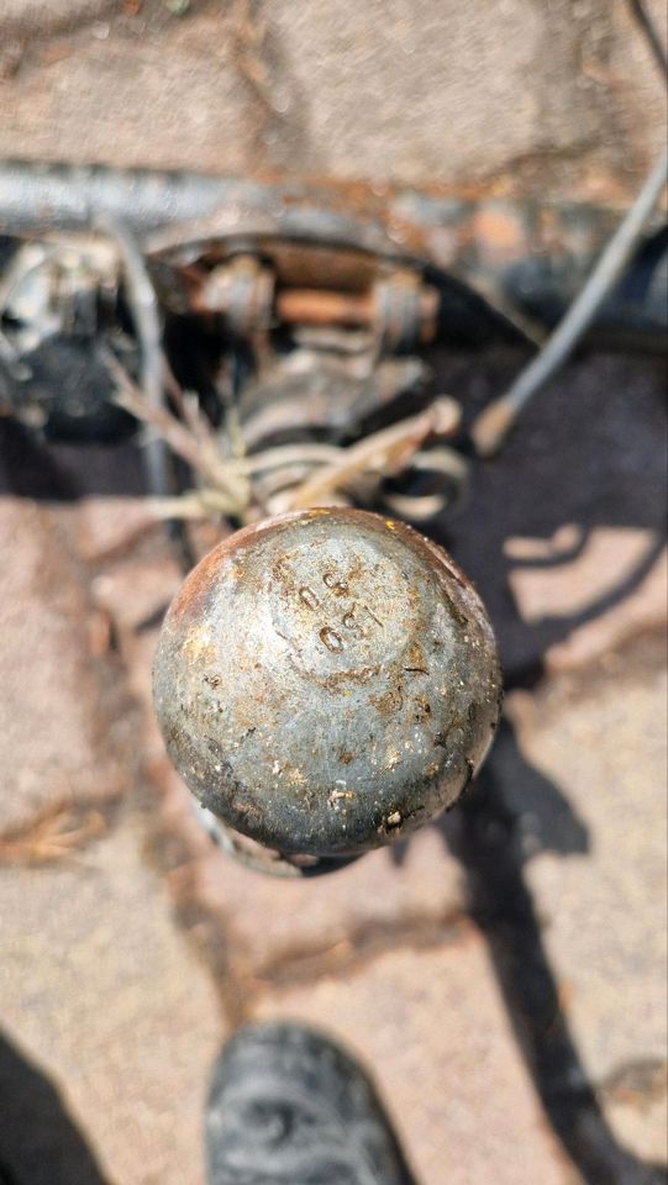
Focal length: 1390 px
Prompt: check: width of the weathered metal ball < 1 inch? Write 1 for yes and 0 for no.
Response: 0

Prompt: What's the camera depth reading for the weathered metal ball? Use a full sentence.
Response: Along the camera's viewing axis, the weathered metal ball is 7.6 inches out.

